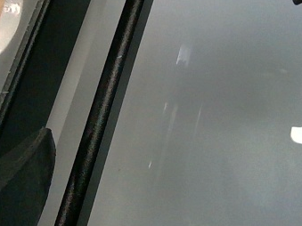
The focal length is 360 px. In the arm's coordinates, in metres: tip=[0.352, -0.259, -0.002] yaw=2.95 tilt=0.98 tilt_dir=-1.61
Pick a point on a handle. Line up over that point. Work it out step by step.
Handle: at (126, 46)
Going straight down, the gripper lands at: (221, 200)
Offset right in the image ≈ -0.022 m
Offset up in the image ≈ 0.035 m
Image right, in the arm's axes = (cos(yaw), sin(yaw)) = (cos(2.95), sin(2.95)) = (-0.982, 0.190)
Image up, in the arm's axes = (-sin(yaw), cos(yaw)) = (-0.190, -0.982)
Move = offset right × image right + offset up × image up = -0.022 × (-0.982, 0.190) + 0.035 × (-0.190, -0.982) = (0.015, -0.039) m
Goal = tip + move = (0.352, -0.259) + (0.015, -0.039) = (0.367, -0.298) m
Length of the move = √(0.015² + (-0.039)²) = 0.042 m
Lined up before moving (within 0.02 m)? 0.042 ≥ 0.02, so no
